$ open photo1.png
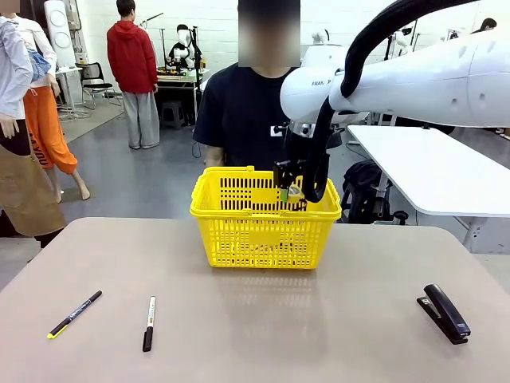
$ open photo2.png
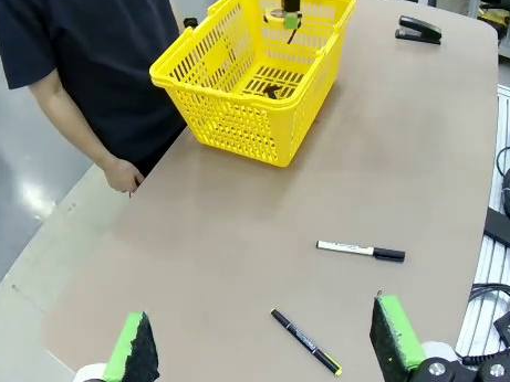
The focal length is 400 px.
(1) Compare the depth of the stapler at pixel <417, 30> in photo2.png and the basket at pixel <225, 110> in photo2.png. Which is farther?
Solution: The stapler is further away.
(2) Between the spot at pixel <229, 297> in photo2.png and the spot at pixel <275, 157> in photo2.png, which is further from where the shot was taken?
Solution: The spot at pixel <275, 157> in photo2.png is further away.
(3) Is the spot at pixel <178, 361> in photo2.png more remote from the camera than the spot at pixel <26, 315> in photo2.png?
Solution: nope
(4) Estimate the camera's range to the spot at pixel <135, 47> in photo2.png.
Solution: Roughly 79.5 cm.
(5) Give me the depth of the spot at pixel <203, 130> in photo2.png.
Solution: 69.7 cm or so.
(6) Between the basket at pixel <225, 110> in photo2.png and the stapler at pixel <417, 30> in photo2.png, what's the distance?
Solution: It comes to 58.9 cm.
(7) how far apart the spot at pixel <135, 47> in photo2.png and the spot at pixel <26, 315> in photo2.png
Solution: They're about 138.3 cm apart.
